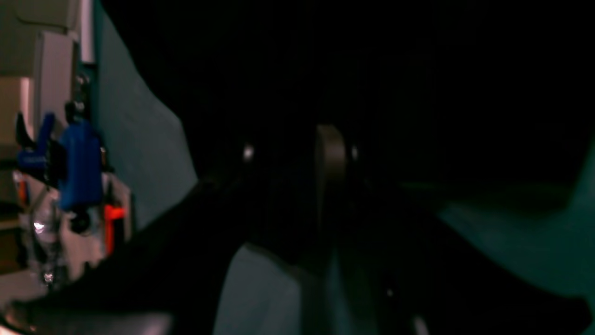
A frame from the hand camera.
1. checking depth order, the surface at 45,94 or the surface at 549,197 nearer the camera? Format: JSON
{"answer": "surface at 549,197"}
2. Report the depth value at the surface at 311,280. Use centimetres. Format: JSON
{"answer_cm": 15.2}
3. I'd like the distance from the camera to the surface at 477,218. Use centimetres. Format: JSON
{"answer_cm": 9.9}
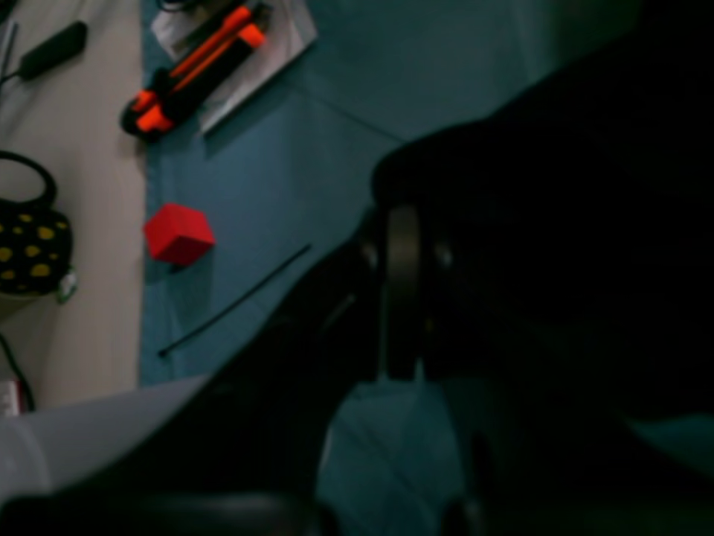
4. checking depth order, the surface at 45,68 or the surface at 178,390 nearer the camera? Format: JSON
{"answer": "surface at 178,390"}
5. Report the depth value at the surface at 402,34. Use centimetres. Format: JSON
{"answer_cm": 24.8}
6. I'd like the distance from the camera to the surface at 323,68. Use centimetres. Format: JSON
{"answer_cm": 27.7}
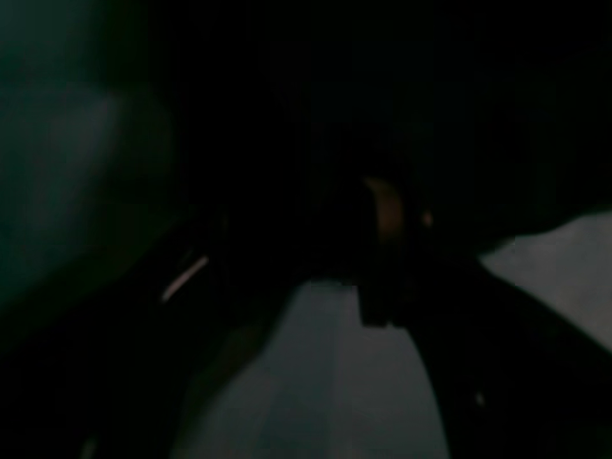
7. checking depth order, the surface at 67,78 or the surface at 278,418 nearer the camera? Format: JSON
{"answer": "surface at 67,78"}
8. Report the depth value at the surface at 123,140. Use centimetres. Format: JSON
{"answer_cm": 10.3}
9. I'd like the distance from the camera to the surface at 60,76. Use centimetres. Format: JSON
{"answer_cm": 9.7}
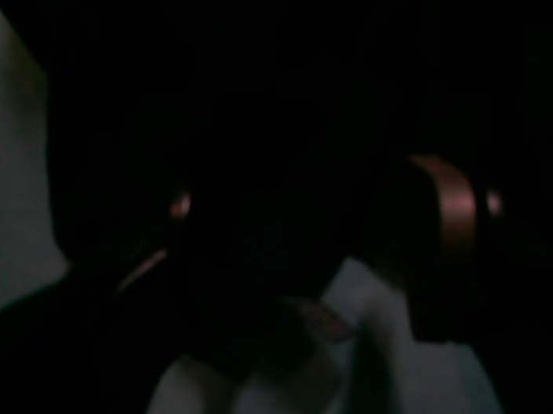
10. checking depth order, the surface at 16,200 or the surface at 296,404 nearer the camera? Format: JSON
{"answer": "surface at 296,404"}
11. Report the depth value at the surface at 381,369. Use centimetres. Format: JSON
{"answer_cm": 14.3}
12. I'd like the distance from the camera to the surface at 377,390. Use centimetres. Format: JSON
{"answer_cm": 14.4}
